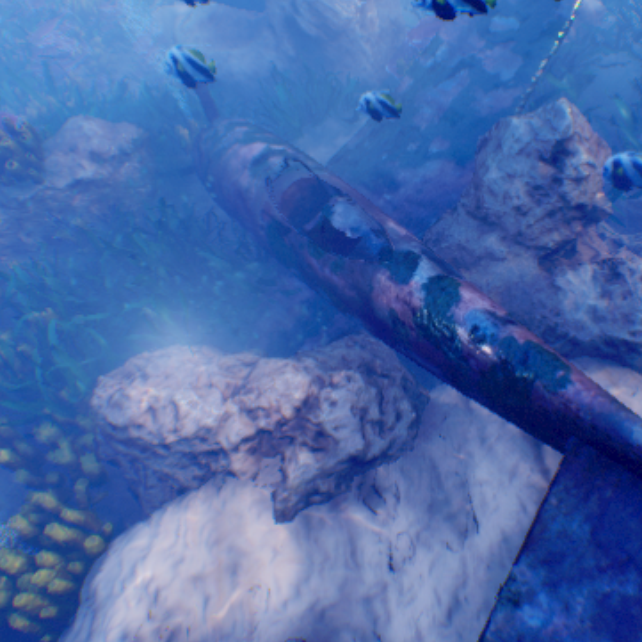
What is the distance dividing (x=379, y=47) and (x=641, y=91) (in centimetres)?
512

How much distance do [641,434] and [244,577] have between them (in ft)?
11.8

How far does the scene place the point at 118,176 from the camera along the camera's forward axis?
379 inches

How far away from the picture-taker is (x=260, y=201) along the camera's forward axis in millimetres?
7393

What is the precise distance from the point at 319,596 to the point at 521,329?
2877 mm

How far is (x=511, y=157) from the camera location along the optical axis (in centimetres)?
576

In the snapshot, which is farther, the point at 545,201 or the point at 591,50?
the point at 591,50

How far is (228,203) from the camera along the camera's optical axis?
27.7 feet

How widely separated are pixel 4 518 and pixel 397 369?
460 cm

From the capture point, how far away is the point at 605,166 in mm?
6067

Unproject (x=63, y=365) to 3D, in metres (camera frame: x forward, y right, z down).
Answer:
(7.34, -2.90, 0.46)

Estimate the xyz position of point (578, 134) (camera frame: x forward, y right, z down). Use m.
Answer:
(5.54, 2.75, -1.99)

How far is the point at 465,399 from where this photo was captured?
20.0 feet

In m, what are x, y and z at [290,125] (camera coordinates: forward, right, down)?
(10.11, -0.51, -3.53)

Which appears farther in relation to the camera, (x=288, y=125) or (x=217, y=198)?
(x=288, y=125)

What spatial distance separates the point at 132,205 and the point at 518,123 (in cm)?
623

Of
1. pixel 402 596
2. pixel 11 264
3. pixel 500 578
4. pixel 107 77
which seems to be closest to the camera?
pixel 500 578

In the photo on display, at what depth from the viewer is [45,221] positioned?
943cm

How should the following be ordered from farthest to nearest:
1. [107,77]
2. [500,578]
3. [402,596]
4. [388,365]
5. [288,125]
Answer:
[107,77] > [288,125] > [388,365] > [402,596] > [500,578]

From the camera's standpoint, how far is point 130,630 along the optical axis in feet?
17.7

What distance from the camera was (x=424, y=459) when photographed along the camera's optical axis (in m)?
5.72

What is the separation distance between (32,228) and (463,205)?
21.9ft
